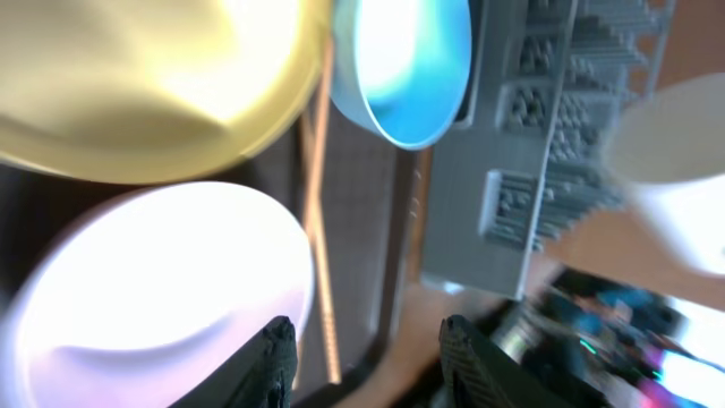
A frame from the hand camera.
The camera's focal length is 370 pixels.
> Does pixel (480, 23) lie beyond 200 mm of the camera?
yep
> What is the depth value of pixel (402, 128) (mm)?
Maybe 255 mm.
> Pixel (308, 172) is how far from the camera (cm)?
Depth: 23 cm.
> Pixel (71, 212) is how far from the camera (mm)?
It's roughly 154 mm from the lens.
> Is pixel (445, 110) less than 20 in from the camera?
yep
